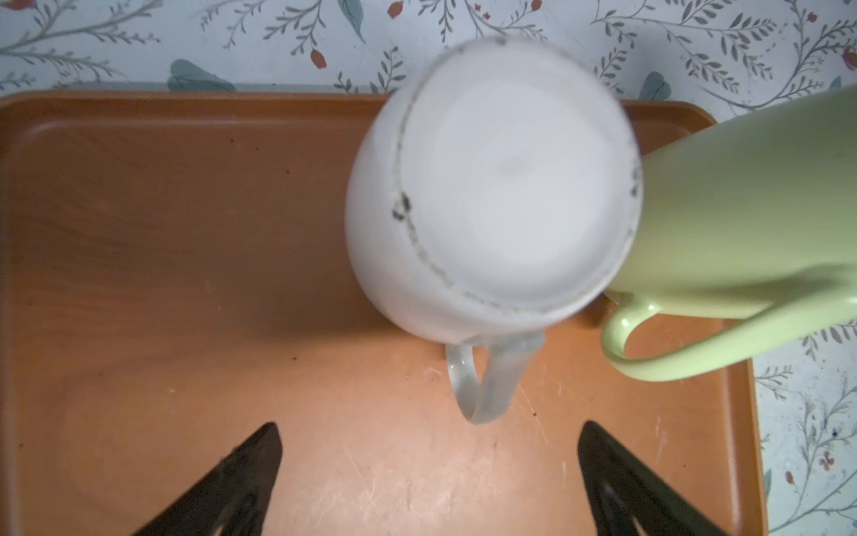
if the hand moves 0.61 in straight ahead, does it still fall short of the pale green mug at <745, 248>
(Y/N) Y
Where is the pale green mug at <745, 248> left-right relative to the gripper fingers, and how far? A rough figure will do. 4 in to the right
In the gripper's frame of reference, is the pale green mug at <745, 248> up or down from the jaws' axis, and how much? A rough figure will do. 2 in up
